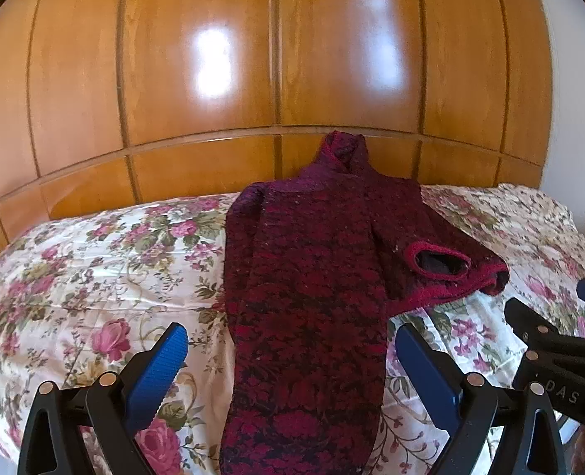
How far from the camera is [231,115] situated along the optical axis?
1.781 ft

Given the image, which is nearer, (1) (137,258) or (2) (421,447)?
(2) (421,447)

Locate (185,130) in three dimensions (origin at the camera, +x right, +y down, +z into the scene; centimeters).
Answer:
(-25.6, -26.3, 54.2)

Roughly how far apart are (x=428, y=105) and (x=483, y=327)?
609 millimetres

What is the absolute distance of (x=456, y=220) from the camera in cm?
45.4

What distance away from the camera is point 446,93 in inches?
21.42

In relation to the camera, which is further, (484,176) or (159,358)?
(484,176)

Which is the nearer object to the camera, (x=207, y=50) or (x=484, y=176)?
(x=207, y=50)

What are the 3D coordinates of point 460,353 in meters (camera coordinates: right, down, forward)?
(0.162, 0.108, 0.187)

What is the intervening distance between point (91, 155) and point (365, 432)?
79.8 centimetres

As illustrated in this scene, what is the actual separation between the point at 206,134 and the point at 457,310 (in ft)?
1.983

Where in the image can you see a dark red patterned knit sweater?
(313, 294)

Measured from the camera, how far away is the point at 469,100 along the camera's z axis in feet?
1.811

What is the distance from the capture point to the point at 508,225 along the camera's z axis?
17.84 inches

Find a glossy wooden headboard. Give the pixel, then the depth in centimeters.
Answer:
(292,82), 52.0 centimeters

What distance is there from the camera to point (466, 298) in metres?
0.253

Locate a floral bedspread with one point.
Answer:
(85, 277)

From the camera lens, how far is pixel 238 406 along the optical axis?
5.36 inches

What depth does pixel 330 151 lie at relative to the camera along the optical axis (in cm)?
52.3

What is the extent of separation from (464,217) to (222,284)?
0.503m
